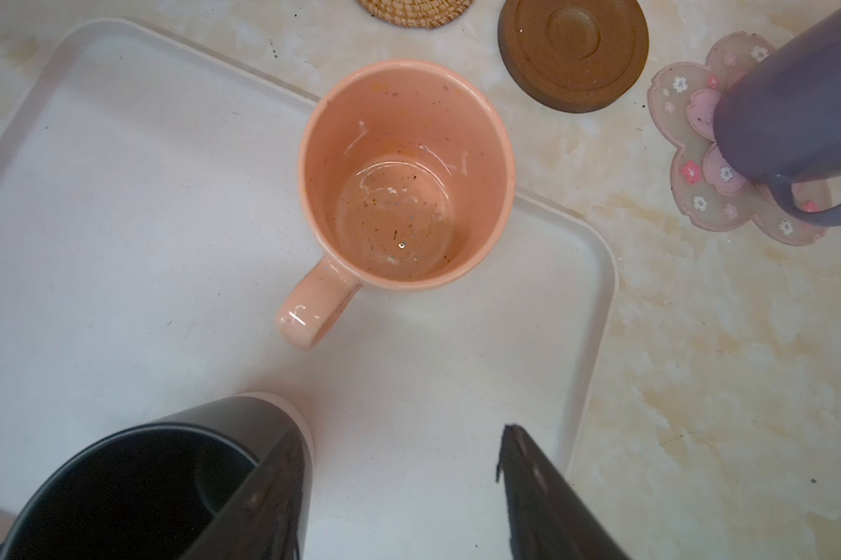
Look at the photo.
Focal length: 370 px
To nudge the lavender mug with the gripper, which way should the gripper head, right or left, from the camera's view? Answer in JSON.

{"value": "right"}

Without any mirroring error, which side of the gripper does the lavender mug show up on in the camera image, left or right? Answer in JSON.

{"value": "right"}

